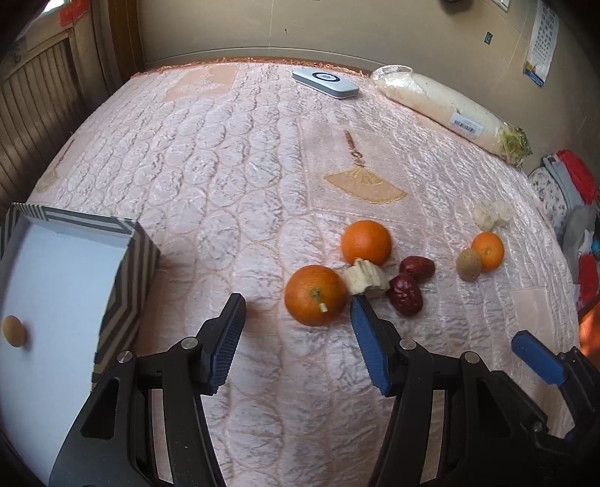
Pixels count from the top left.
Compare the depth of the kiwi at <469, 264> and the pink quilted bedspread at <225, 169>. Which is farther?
The pink quilted bedspread.
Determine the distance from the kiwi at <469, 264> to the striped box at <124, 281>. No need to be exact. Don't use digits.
Twenty-three centimetres.
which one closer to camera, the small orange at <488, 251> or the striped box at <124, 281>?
The striped box.
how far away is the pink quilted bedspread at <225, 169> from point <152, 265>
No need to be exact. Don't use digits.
Ten centimetres.
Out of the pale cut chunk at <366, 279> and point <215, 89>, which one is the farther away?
Point <215, 89>.
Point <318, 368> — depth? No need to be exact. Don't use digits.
Eleven centimetres.
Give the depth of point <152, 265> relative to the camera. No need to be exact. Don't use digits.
Twelve centimetres.
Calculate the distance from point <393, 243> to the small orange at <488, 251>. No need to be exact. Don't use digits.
Nine centimetres.
